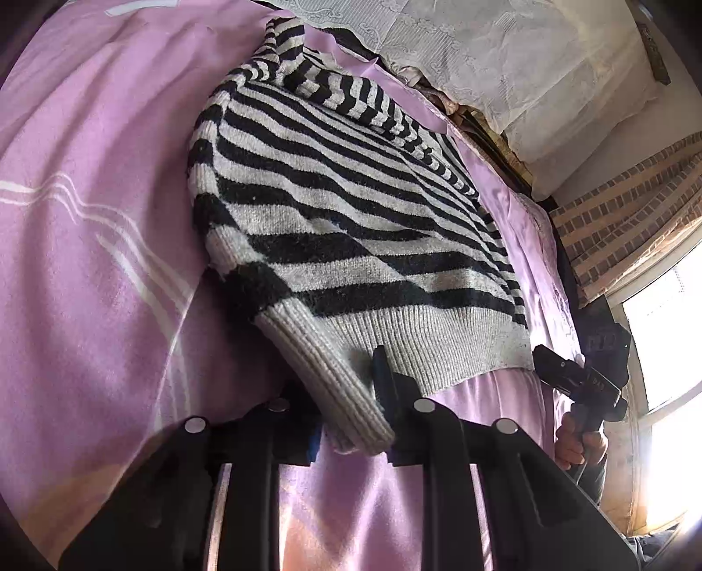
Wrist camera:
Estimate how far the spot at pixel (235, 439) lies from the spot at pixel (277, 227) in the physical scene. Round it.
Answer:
0.09 meters.
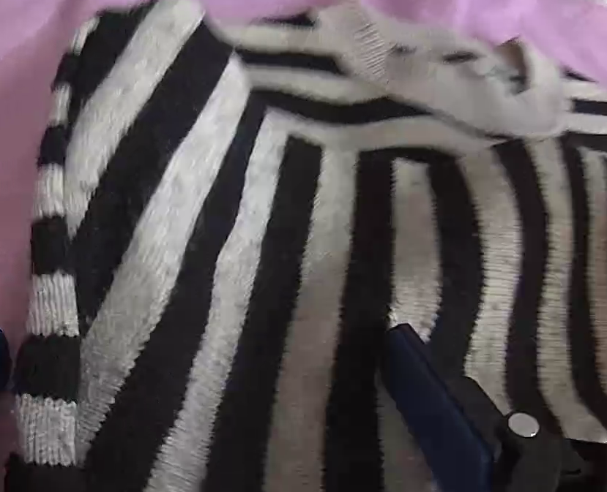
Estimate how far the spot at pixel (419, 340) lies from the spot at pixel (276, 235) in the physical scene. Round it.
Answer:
0.05 meters.
